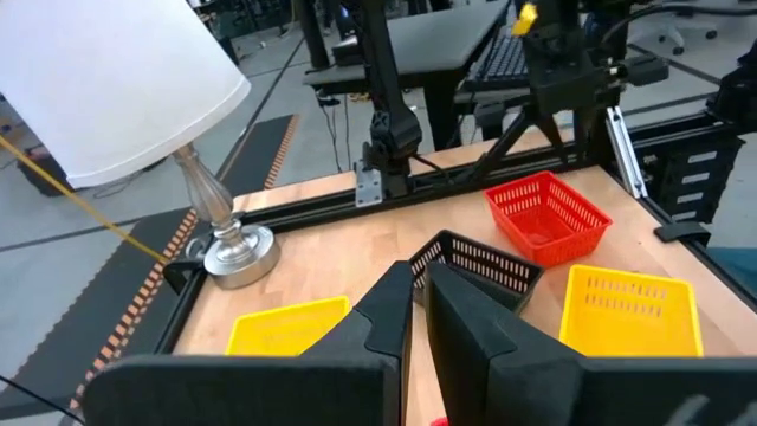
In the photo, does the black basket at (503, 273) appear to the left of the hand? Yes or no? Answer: no
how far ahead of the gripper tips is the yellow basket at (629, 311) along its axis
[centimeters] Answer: 26.5
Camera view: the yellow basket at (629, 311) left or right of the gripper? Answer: right
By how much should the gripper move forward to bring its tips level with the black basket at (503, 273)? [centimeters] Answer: 34.5
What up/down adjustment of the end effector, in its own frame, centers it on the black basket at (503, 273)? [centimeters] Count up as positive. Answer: -18.3
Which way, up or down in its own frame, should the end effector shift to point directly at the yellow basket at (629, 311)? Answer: down
